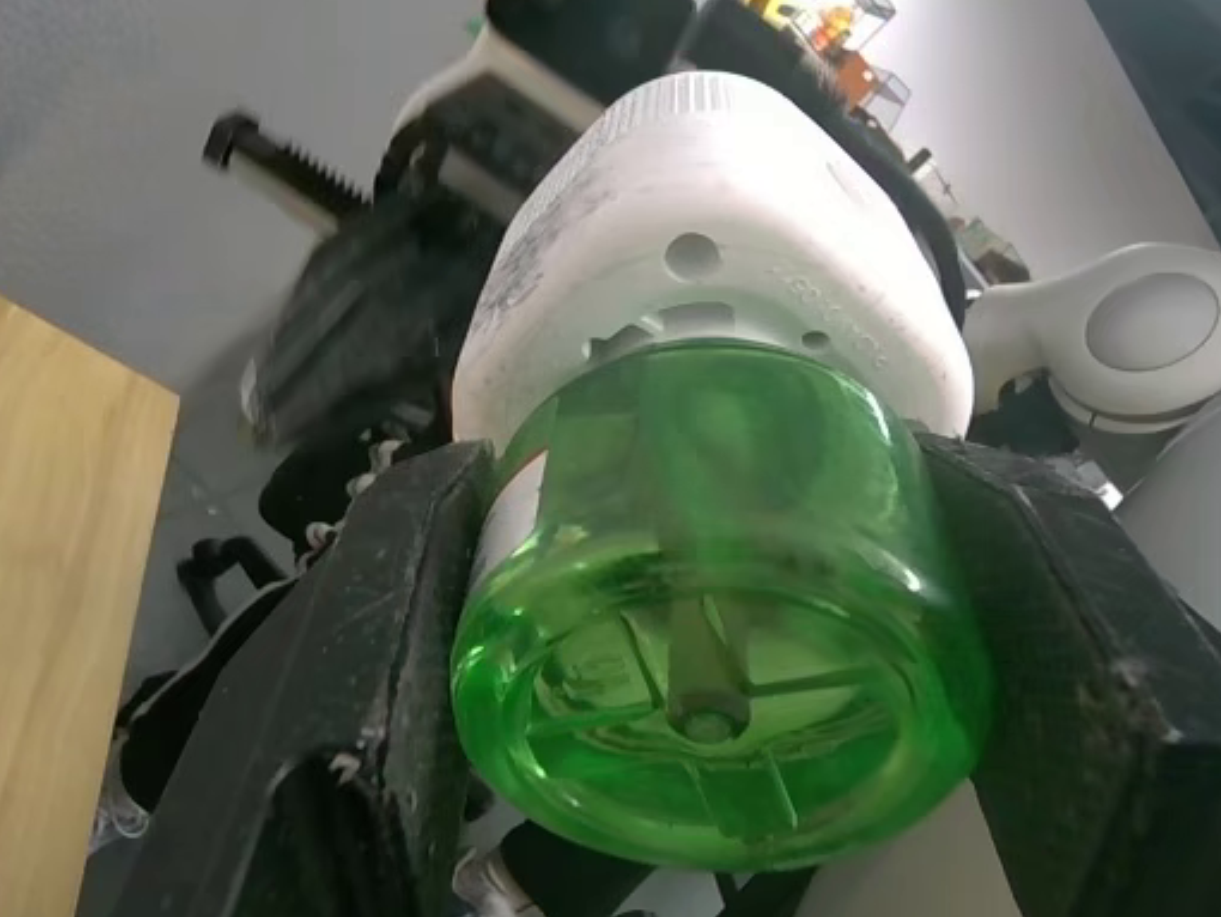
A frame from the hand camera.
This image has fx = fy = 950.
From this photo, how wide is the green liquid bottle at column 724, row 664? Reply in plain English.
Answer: Looks like 3.8 centimetres.
